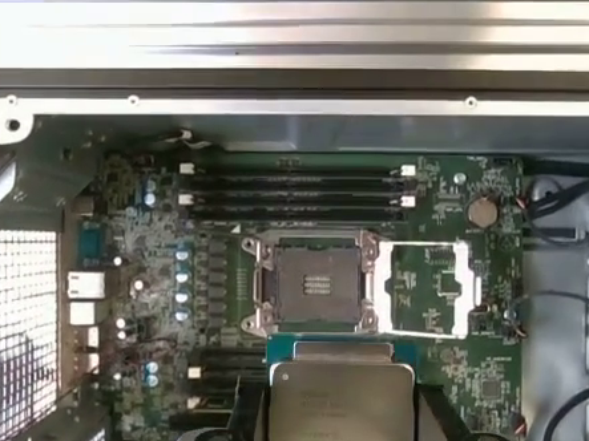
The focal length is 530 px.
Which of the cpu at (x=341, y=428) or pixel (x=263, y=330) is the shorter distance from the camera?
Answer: cpu at (x=341, y=428)
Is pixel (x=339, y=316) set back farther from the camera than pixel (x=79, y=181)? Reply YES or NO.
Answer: YES.
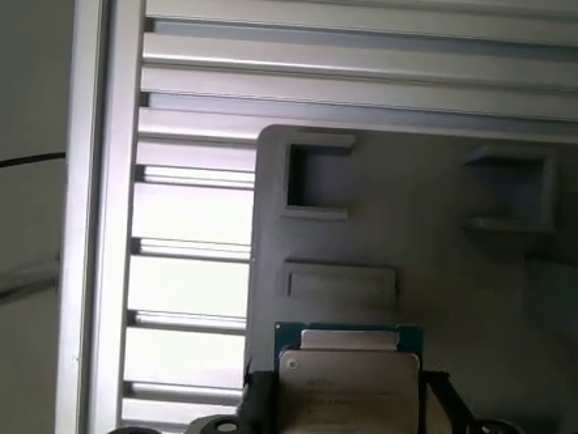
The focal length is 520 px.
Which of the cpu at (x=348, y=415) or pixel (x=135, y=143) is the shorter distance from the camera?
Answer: cpu at (x=348, y=415)
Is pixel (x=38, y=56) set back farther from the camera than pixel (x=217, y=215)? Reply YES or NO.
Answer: YES.
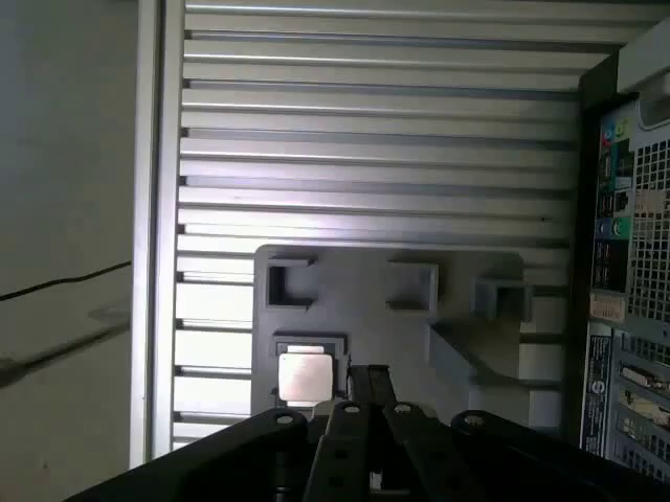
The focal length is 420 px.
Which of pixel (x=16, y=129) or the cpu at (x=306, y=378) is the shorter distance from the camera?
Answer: cpu at (x=306, y=378)
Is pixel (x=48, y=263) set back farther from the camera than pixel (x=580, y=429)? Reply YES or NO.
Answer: YES.
